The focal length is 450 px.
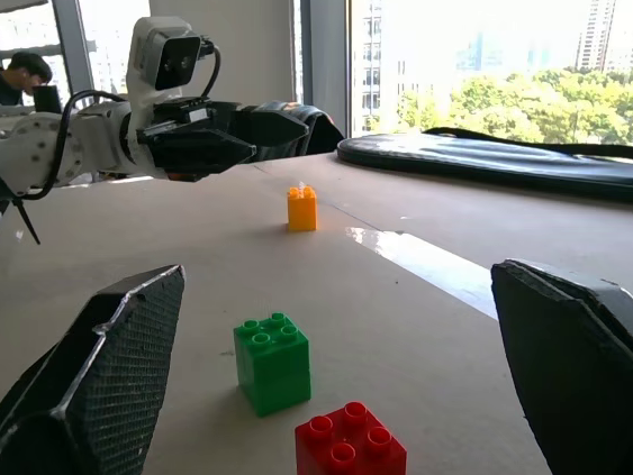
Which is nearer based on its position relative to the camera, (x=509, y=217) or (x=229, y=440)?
(x=229, y=440)

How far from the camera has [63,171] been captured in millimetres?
358

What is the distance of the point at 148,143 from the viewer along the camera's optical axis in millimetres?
301

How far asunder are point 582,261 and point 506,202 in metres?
0.181

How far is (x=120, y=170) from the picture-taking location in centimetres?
36.8

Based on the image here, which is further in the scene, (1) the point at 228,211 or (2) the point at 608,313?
(1) the point at 228,211

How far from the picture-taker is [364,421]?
0.173 m

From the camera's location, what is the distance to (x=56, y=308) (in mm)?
334

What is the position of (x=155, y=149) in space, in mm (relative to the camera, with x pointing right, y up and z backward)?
(-112, 61, -303)

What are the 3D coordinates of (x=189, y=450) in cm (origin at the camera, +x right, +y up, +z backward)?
(-6.0, -10.2, -21.0)

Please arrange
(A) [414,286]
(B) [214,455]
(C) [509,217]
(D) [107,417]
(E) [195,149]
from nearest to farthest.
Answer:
(D) [107,417] < (B) [214,455] < (E) [195,149] < (A) [414,286] < (C) [509,217]

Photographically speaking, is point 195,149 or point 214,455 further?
point 195,149

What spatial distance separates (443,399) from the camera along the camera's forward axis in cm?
23.7

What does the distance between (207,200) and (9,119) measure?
27.5cm

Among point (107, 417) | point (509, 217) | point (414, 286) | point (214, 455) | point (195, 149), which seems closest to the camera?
point (107, 417)

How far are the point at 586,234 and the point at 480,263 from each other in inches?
5.34

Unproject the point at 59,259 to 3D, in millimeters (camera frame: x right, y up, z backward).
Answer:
(-249, -22, -420)

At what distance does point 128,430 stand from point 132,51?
299 millimetres

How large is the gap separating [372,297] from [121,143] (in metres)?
0.234

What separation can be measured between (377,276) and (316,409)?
0.524ft

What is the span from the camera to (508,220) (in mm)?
487

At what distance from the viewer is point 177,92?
331 mm

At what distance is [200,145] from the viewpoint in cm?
29.1
